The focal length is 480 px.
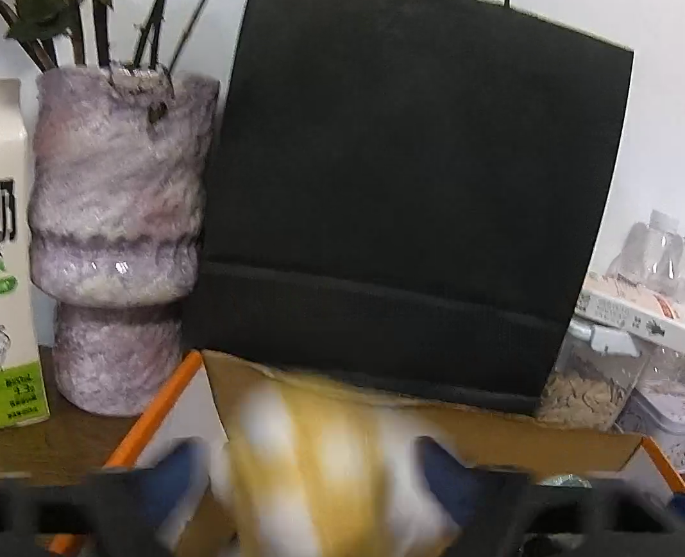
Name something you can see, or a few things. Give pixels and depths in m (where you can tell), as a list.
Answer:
- plush hamster [331, 478]
- cardboard box [537, 439]: 0.293 m

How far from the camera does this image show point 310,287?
0.982 ft

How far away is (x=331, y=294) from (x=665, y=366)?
382mm

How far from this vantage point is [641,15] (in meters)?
0.359

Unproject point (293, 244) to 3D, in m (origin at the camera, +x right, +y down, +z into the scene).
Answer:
(-0.030, -0.021, 0.292)

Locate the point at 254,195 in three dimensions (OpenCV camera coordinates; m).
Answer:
(-0.052, -0.050, 0.281)

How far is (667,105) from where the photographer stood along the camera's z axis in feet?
1.282

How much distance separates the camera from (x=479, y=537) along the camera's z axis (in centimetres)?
6.9

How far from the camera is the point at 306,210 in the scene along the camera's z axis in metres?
0.286

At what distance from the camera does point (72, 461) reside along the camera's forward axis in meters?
0.260

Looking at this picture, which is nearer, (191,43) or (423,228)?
(423,228)

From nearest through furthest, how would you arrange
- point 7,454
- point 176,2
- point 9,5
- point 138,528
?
point 138,528, point 9,5, point 7,454, point 176,2

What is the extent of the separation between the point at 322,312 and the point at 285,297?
26 mm

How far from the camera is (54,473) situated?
0.800ft

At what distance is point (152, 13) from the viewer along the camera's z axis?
224 millimetres

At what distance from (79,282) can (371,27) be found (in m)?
0.233

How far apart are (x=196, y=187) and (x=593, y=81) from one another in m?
0.265

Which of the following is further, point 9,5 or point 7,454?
point 7,454
